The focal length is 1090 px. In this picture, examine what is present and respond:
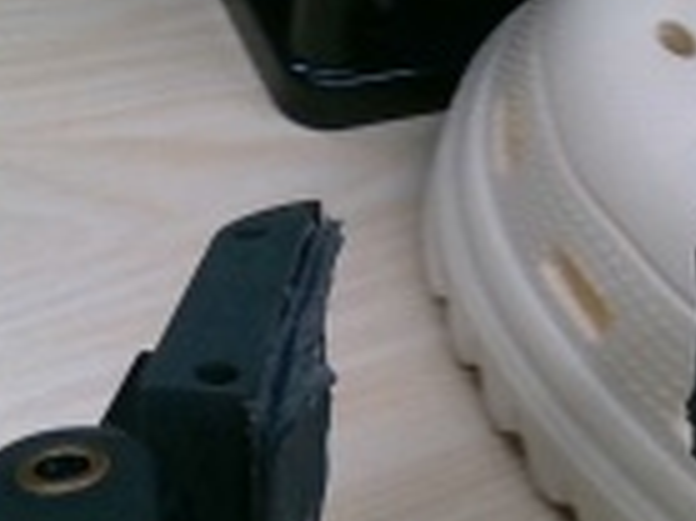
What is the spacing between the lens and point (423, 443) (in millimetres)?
201

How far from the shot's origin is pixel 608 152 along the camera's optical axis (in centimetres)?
17.8

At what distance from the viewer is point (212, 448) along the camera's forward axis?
7.6 cm

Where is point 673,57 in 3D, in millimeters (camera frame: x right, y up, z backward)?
(56, 35, -183)

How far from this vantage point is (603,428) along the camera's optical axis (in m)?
0.176

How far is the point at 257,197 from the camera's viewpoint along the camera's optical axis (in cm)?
23.5

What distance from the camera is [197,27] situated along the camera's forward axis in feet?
0.881

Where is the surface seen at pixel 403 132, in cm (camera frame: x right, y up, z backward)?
(1.3, 3.0, -25.4)

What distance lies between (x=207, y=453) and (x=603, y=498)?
0.382ft

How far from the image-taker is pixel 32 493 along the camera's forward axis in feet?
0.228

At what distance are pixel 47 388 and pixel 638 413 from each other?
10.4cm

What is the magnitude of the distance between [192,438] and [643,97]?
125 mm

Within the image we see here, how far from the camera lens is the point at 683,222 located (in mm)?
166

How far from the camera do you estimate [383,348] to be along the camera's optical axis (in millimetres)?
214

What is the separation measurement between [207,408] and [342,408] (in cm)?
13.0

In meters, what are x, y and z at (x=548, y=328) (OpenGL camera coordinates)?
(0.035, -0.012, -0.185)

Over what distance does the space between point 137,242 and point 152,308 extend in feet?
0.055
